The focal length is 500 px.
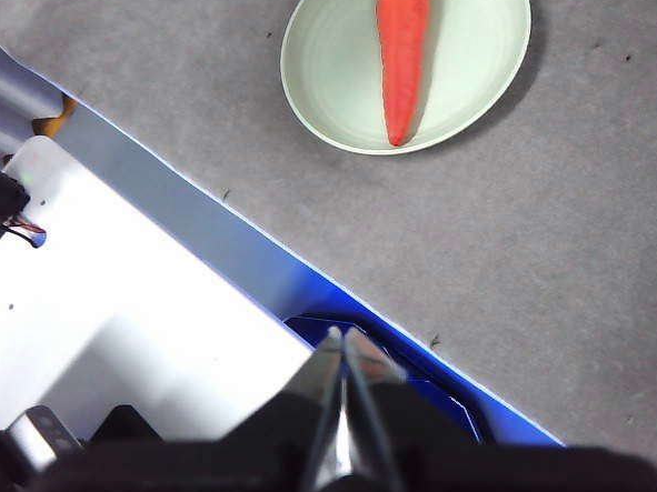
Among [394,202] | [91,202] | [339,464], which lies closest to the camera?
[339,464]

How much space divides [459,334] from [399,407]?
0.271 m

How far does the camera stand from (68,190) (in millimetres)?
493

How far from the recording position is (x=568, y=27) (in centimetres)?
37.7

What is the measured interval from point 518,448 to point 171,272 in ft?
1.326

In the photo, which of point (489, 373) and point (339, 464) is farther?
point (489, 373)

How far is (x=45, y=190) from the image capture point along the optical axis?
503mm

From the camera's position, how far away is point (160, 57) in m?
0.500

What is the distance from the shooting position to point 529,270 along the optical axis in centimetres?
34.3

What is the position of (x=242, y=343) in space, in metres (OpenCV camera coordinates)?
(-0.066, 0.076, 0.390)

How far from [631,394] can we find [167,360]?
335mm

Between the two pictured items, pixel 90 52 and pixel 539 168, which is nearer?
pixel 539 168

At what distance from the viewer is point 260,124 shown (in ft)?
1.458

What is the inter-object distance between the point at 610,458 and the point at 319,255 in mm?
343

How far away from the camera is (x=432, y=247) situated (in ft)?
1.211

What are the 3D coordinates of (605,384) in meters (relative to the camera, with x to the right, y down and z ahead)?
(0.174, 0.088, 0.312)

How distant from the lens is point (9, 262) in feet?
1.621

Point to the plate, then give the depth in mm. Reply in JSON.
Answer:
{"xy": [469, 61], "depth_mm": 390}
